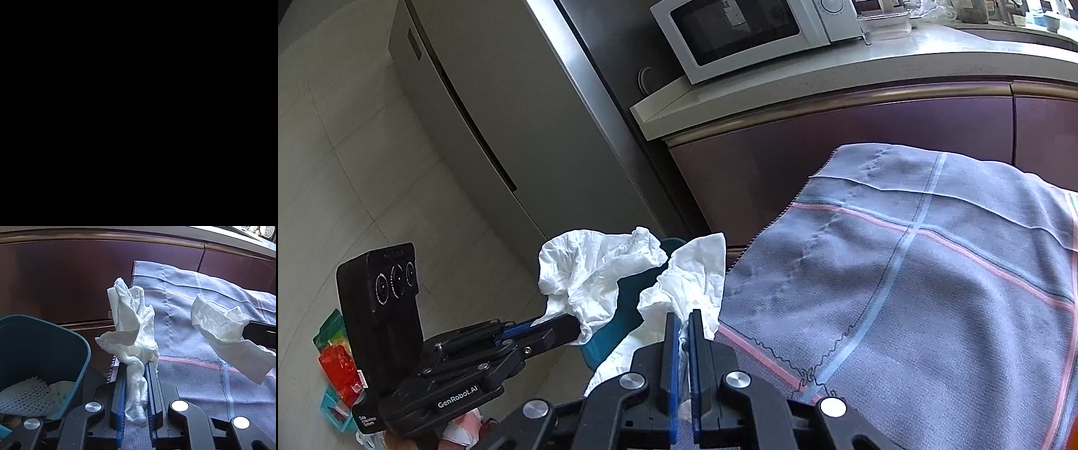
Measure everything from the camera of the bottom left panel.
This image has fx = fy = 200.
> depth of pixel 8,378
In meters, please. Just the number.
0.344
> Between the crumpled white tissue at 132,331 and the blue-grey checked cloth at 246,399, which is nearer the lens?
crumpled white tissue
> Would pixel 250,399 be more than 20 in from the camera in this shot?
No.
